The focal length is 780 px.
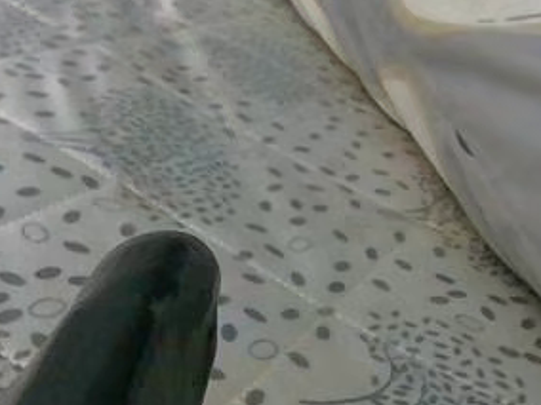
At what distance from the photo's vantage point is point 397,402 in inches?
9.82

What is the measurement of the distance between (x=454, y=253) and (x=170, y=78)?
180 mm

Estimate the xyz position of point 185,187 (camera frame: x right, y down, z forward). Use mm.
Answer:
(-34, -6, 332)

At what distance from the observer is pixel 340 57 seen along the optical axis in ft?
1.744

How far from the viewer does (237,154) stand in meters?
0.371

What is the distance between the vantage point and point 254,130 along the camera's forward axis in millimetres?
401

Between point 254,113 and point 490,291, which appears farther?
point 254,113

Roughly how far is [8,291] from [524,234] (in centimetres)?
18.7

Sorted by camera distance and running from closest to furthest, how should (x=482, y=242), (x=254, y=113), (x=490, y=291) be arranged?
1. (x=490, y=291)
2. (x=482, y=242)
3. (x=254, y=113)

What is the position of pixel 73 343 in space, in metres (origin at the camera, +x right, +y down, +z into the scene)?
(-0.018, 0.013, 0.075)

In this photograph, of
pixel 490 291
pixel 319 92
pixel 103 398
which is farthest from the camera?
pixel 319 92

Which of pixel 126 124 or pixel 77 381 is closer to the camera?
pixel 77 381

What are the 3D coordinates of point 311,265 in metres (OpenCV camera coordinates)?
(0.017, 0.025, 0.307)

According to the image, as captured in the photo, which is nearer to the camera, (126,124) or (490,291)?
(490,291)

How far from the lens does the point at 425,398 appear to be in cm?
25.5

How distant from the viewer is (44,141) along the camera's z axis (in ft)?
1.093

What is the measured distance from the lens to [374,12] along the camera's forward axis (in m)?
0.426

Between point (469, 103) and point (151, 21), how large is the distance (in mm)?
232

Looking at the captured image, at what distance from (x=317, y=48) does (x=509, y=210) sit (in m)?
0.264

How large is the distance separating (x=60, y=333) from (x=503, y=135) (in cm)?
26.6

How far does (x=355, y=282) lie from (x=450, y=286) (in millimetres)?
45

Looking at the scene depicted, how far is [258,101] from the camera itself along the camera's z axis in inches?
16.99

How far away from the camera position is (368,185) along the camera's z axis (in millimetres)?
385
